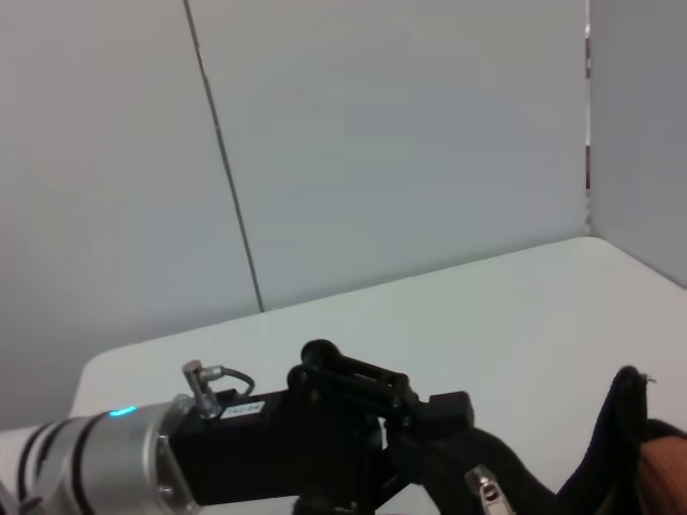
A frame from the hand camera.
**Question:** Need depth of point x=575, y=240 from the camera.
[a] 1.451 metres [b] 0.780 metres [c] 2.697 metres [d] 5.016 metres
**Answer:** b

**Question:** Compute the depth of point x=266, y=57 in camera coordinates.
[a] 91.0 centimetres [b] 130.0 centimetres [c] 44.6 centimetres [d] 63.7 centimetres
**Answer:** d

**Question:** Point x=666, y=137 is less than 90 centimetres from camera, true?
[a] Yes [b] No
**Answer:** a

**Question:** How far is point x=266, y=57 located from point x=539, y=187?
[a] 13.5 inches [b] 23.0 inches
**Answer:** a

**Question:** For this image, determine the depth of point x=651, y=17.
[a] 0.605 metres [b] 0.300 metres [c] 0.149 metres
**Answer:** a

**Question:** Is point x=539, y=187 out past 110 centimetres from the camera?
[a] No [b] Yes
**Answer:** a

